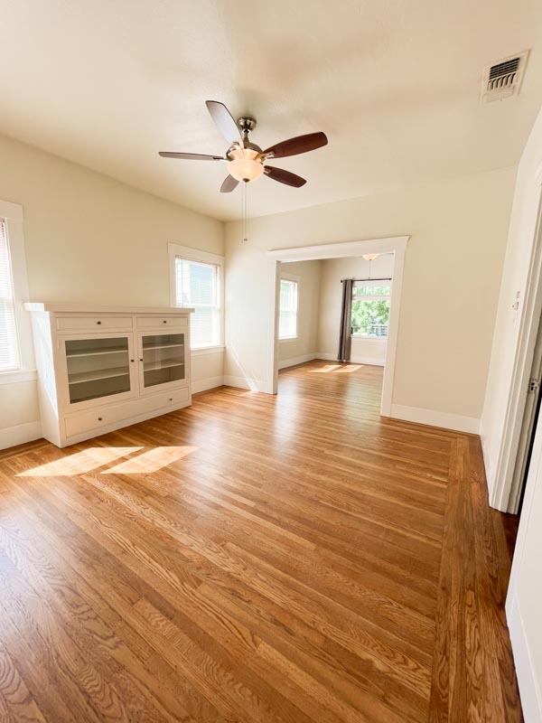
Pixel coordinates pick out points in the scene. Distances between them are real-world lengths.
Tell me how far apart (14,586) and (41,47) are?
9.75 feet

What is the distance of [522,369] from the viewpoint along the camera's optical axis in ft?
6.55

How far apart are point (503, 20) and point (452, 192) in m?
2.00

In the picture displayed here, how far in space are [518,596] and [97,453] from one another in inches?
124

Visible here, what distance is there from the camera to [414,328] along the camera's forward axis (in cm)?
366

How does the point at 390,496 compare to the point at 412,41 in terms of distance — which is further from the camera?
the point at 390,496

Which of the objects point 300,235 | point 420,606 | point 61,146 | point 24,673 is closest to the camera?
point 24,673

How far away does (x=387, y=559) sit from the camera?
1699 millimetres

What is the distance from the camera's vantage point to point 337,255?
4.18m

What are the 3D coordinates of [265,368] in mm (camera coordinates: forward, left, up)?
(5004, 98, -113)

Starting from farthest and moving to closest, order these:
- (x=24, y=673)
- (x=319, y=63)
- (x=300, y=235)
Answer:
(x=300, y=235) > (x=319, y=63) > (x=24, y=673)

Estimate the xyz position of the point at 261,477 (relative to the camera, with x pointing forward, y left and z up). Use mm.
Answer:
(2488, 79, -965)

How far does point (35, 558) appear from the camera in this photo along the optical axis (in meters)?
1.66

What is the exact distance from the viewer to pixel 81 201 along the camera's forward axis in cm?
324

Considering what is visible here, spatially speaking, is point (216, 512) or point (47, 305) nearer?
point (216, 512)

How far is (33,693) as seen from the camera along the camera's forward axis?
108cm

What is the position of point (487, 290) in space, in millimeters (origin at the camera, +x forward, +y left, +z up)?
(3232, -2338, 766)

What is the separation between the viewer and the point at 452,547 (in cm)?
181

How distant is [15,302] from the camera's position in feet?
9.32

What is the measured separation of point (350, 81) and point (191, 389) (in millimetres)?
3746

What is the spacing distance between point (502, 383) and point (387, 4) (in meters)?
2.51

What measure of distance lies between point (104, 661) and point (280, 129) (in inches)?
135

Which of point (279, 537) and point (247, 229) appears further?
point (247, 229)
